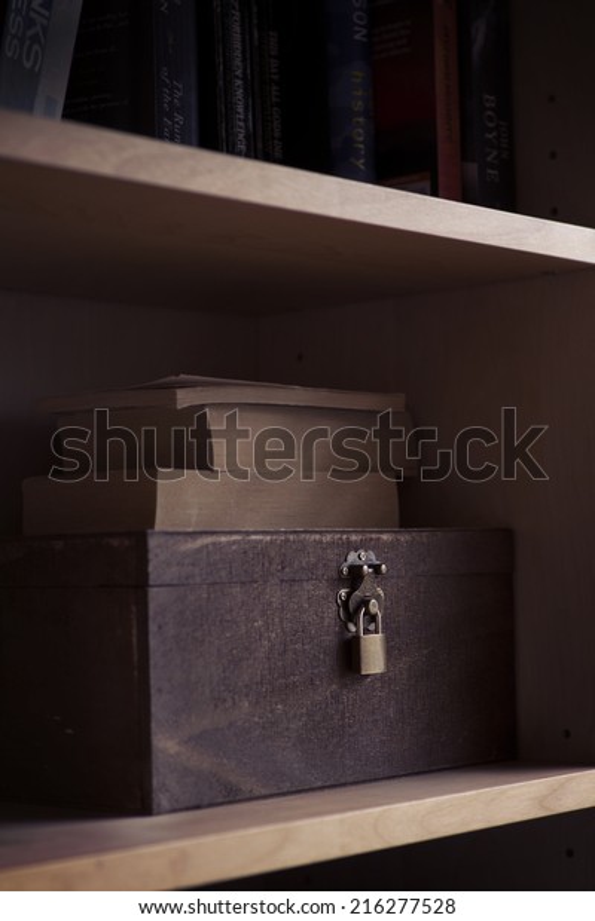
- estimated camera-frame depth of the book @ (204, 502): 53.0 in.
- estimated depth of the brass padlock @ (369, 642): 53.2 in.
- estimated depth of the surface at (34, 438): 58.1 in.
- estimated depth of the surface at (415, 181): 57.6 in.
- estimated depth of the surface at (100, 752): 50.0 in.
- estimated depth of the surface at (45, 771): 51.2 in.
